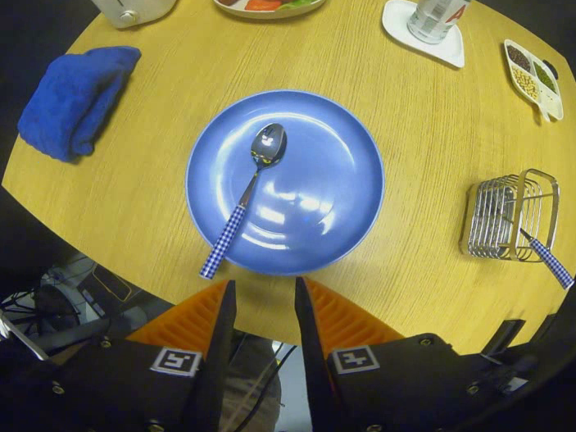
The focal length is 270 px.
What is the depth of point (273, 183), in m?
0.282
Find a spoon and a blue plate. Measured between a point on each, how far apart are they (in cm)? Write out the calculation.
Spoon: pixel (247, 193), depth: about 27.2 cm
Blue plate: pixel (328, 201), depth: about 27.4 cm
Difference across the image: about 8.3 cm
Depth difference = 27.4 - 27.2 = 0.2 cm
Distance = sqrt(difference across the image^2 + depth difference^2) = sqrt(8.3^2 + 0.2^2) = 8.3 cm
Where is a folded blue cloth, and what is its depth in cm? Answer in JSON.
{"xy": [77, 100], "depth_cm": 27.0}
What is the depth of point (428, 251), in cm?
25.8
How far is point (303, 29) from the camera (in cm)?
33.2
